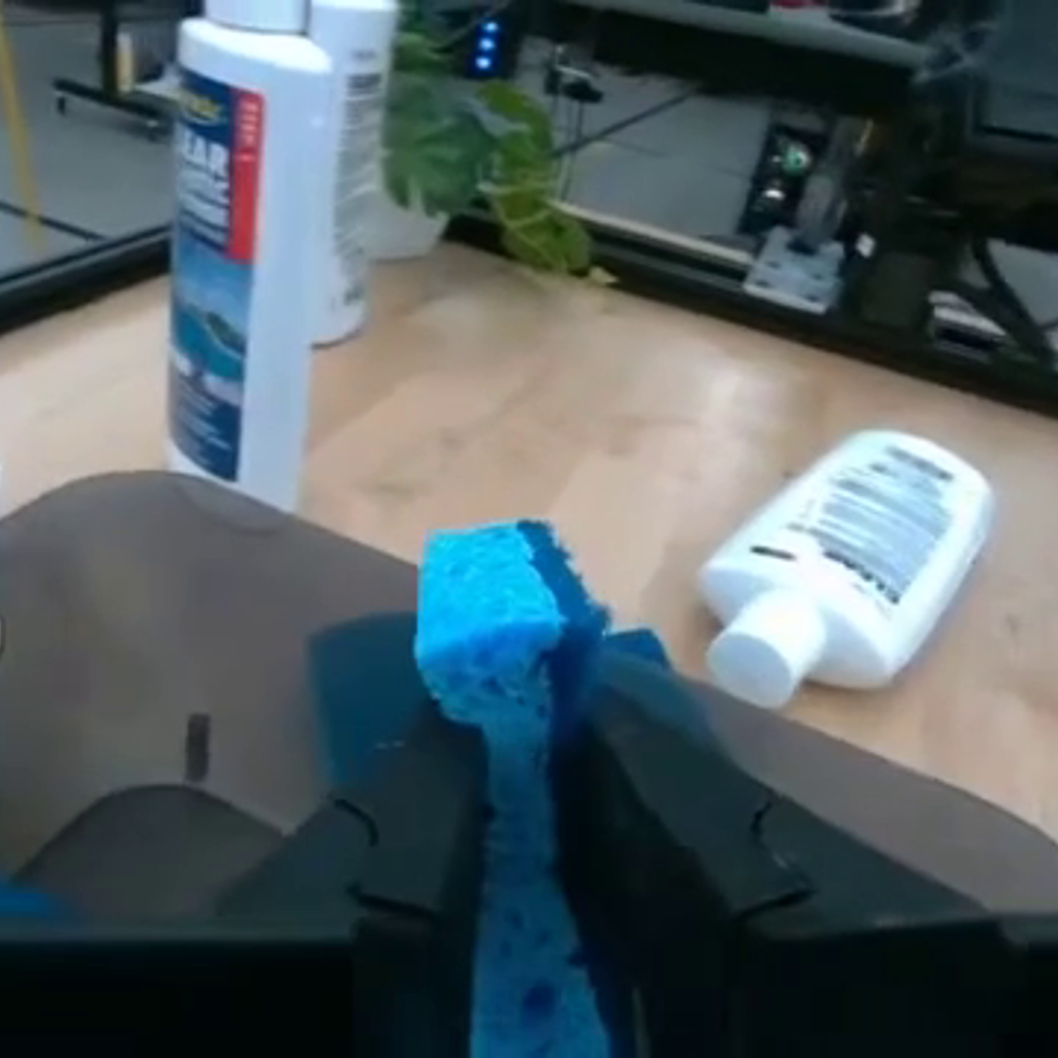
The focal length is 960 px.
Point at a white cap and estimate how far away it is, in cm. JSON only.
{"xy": [765, 650], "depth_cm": 28.0}
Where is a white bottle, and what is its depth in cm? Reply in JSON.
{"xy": [833, 577], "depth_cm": 30.0}
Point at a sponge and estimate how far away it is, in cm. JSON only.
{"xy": [512, 621], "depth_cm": 9.2}
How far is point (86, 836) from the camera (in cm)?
21.4
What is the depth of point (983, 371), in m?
0.546
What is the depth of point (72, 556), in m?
0.189
